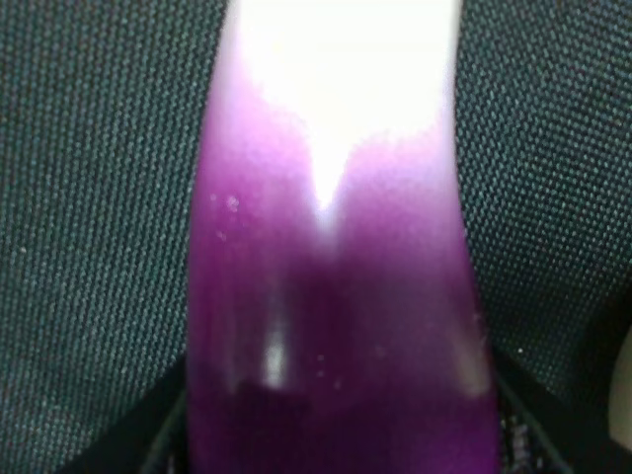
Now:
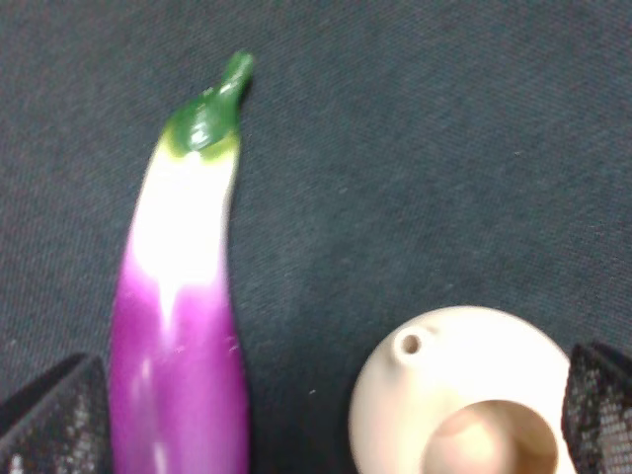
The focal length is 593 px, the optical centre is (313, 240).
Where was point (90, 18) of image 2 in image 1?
out of view
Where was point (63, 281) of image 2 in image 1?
[90, 150]
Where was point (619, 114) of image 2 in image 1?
out of view
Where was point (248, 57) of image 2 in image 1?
out of view
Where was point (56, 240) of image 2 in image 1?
[74, 72]
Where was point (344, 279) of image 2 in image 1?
[591, 152]
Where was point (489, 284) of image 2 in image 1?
out of view
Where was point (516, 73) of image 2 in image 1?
out of view
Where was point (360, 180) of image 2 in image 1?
out of view
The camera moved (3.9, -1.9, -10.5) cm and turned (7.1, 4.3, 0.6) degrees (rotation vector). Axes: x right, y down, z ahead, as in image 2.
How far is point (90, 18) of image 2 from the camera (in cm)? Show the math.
Match in image 1: out of view, so can't triangulate
Depth by eye ≈ 20.8 cm
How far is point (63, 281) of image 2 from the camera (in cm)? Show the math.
Match in image 1: (90, 150)
Lens distortion: small
Without the rotation = (90, 150) rotated by (-7.1, -4.3, -0.6) degrees = (40, 225)
Shift in y = 225 - 281 = -56 px
Pixels from centre = 225 - 240 = -15 px
Depth = (focal length · move down - pixels from centre · move ahead) / shift = (593 · (-1.9) - (-15) · (-10.5)) / (-56) = (-1126.7 - 157.5) / (-56) = -1284.2 / (-56) = 22.9 cm
